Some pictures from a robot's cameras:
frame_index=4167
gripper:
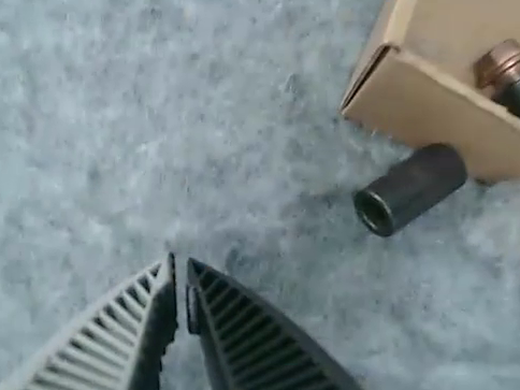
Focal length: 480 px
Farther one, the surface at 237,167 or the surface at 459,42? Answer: The surface at 459,42.
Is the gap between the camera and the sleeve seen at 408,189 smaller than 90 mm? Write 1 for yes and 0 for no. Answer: 0
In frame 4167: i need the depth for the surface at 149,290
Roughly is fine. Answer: 112 mm.
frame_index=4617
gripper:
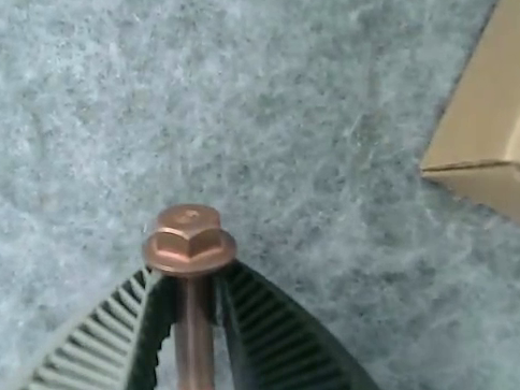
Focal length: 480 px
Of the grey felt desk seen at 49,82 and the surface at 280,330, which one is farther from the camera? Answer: The grey felt desk seen at 49,82.
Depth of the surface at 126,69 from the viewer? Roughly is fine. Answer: 132 mm.
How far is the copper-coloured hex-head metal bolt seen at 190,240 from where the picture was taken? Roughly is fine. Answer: 109 mm.
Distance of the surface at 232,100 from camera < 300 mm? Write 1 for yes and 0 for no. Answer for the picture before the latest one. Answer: 1
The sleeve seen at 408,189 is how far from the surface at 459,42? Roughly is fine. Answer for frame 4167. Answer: 70 mm.
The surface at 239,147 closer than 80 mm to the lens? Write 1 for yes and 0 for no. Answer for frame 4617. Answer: 0
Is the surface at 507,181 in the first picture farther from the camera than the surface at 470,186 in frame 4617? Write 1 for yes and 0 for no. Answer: 1
